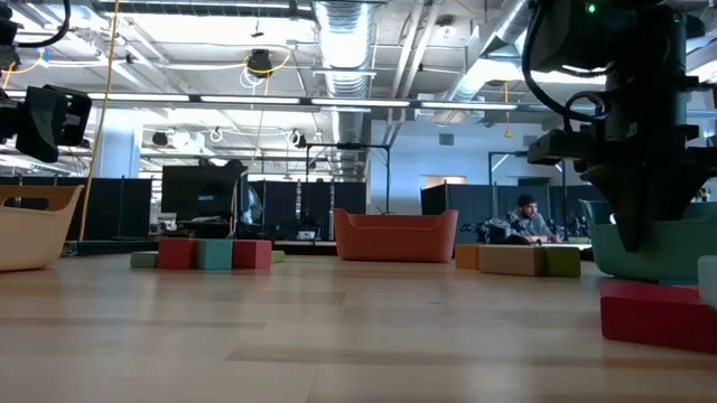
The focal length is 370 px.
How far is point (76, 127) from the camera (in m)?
0.361
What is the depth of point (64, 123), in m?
0.364
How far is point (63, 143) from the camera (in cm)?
35.7
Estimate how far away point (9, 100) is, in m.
0.317
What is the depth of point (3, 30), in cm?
30.0
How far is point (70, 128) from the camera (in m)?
0.367
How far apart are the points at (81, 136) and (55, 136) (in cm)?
2.0
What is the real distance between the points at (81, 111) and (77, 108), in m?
0.004
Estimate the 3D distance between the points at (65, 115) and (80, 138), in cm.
2.4
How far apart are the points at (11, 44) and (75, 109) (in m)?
0.066
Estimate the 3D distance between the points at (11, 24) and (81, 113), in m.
0.083
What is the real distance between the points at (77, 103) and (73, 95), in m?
0.009
